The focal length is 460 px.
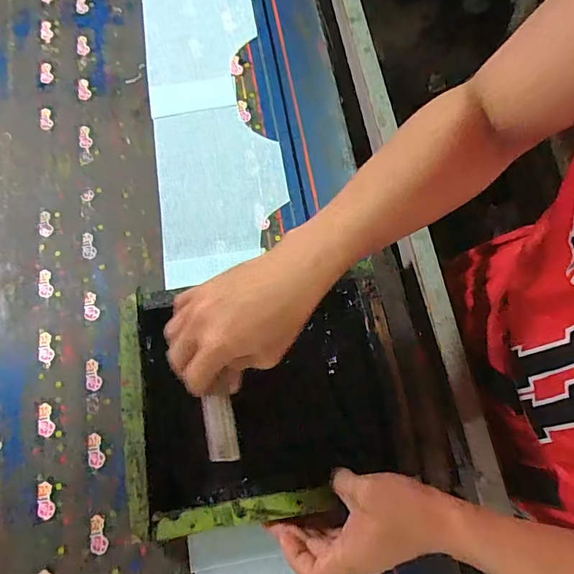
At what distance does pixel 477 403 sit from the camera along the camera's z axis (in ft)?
1.562

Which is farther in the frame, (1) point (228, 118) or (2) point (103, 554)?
(1) point (228, 118)

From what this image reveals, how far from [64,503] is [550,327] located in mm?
477

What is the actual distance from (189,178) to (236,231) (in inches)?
3.58

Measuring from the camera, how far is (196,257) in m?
0.518

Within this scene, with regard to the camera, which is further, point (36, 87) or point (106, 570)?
point (36, 87)

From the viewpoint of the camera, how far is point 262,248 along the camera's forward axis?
1.718ft

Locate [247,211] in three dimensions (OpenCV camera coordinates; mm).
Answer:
(-47, -89, 541)

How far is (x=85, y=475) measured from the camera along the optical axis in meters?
0.457

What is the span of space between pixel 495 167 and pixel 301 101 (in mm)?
299

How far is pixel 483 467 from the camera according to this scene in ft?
1.508

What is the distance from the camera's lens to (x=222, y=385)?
0.362 metres

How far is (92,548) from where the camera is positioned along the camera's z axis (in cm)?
43.3

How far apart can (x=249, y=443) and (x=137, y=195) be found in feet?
1.034

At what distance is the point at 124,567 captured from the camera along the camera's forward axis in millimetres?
428

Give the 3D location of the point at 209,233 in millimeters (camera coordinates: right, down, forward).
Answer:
(-89, -62, 531)

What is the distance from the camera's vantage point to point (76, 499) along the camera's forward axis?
450 millimetres

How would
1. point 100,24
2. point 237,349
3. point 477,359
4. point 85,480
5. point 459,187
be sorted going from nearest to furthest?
point 237,349 < point 459,187 < point 85,480 < point 477,359 < point 100,24

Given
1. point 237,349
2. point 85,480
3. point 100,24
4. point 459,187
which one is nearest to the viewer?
point 237,349

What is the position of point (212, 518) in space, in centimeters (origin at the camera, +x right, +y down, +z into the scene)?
(-6.6, 20.4, 40.5)

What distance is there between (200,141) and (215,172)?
1.86 inches

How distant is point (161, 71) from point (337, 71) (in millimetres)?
231
